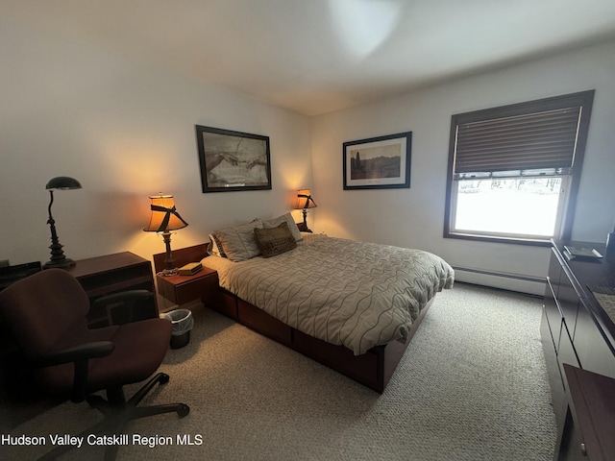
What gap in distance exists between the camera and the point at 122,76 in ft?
7.05

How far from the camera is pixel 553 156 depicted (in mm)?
2412

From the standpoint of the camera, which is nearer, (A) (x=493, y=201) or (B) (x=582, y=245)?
(B) (x=582, y=245)

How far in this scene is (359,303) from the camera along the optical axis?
5.10 feet

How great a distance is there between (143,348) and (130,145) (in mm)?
1878

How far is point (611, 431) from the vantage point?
612mm

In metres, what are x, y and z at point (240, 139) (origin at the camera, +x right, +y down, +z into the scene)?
(-0.86, -1.17, 3.06)

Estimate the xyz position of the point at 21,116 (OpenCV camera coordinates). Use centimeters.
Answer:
(-207, -82, 172)

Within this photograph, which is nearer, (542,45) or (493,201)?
(542,45)

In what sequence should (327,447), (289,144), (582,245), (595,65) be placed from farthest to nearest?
(289,144) > (595,65) > (582,245) > (327,447)

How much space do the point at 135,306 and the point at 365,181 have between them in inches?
127

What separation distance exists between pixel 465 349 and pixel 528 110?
247 cm

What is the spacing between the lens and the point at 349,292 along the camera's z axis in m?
1.67

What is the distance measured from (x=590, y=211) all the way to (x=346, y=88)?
9.34 ft

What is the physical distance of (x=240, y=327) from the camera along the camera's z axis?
7.77 ft

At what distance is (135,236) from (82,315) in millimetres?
1054

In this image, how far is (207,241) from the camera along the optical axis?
9.42ft

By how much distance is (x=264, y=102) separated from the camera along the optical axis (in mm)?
3307

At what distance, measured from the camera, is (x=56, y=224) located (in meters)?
1.92

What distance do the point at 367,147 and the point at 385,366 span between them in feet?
9.79

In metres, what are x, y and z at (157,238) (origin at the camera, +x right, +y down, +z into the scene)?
(-1.56, 0.08, 2.47)

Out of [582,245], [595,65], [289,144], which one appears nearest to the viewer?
[582,245]

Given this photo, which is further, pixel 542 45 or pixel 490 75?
pixel 490 75
